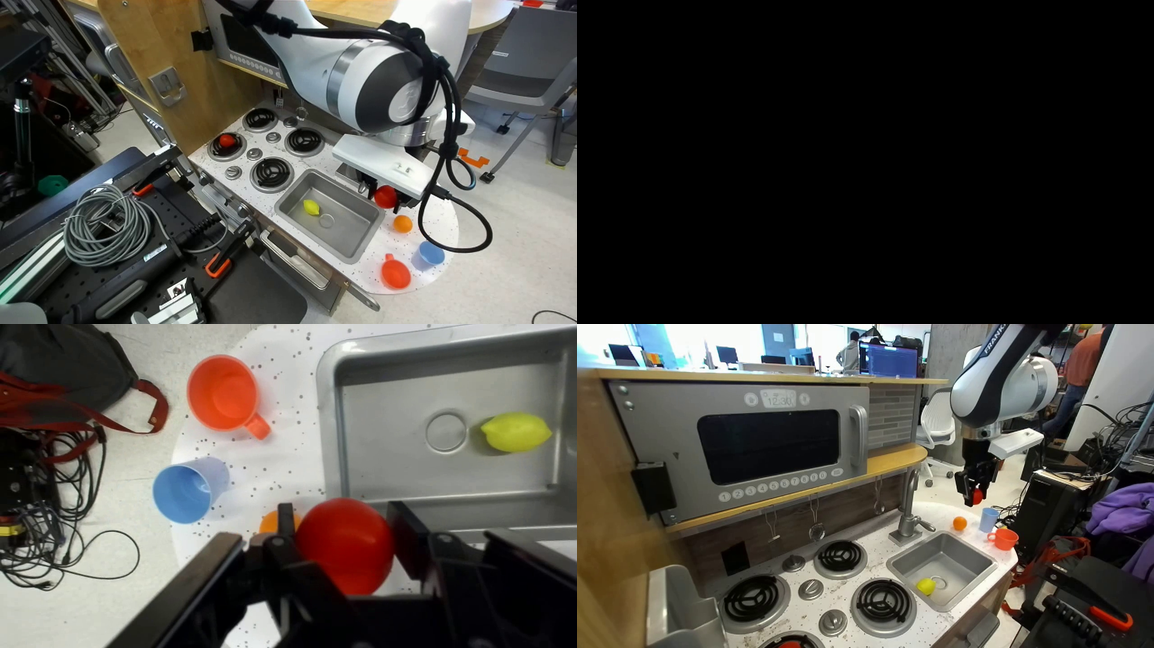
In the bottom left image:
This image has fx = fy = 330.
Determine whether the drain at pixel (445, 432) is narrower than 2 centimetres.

Nope.

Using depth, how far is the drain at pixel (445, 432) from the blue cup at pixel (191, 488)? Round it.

25 centimetres.

